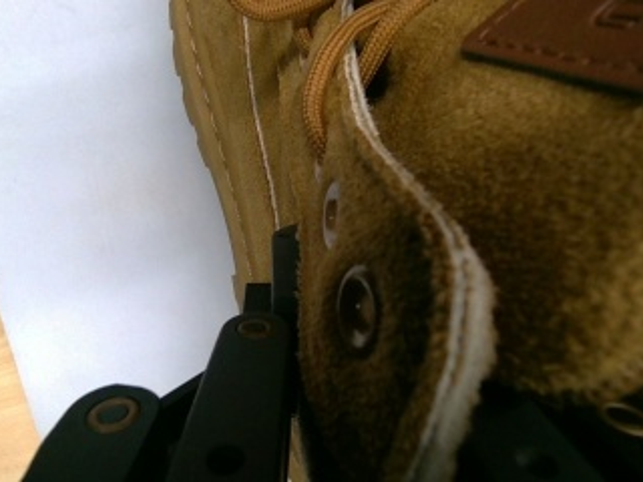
The actual distance between the point at (127, 402) and the point at (410, 51) is close to 83 mm.
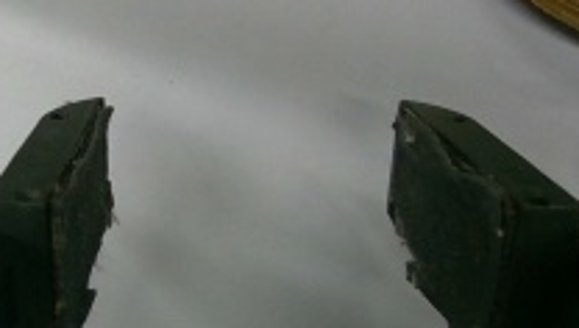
The actual distance between the point at (418, 201) and the point at (218, 184) is close to 45 mm.
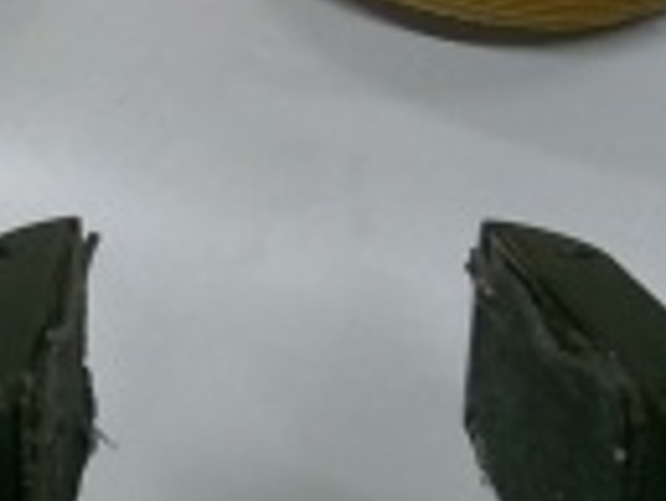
The actual distance between the point at (487, 126) and the point at (441, 410) is close to 43 mm.
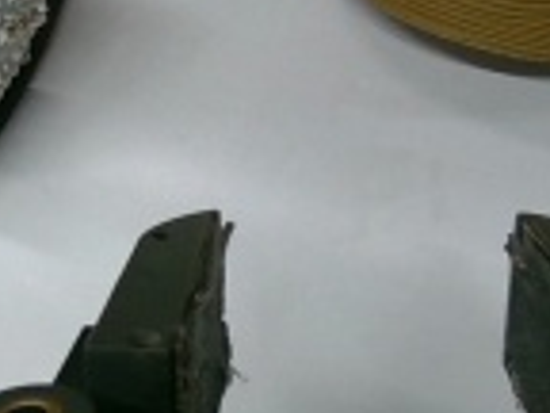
The actual distance between the point at (43, 200) and the point at (471, 70) is close to 85 mm.
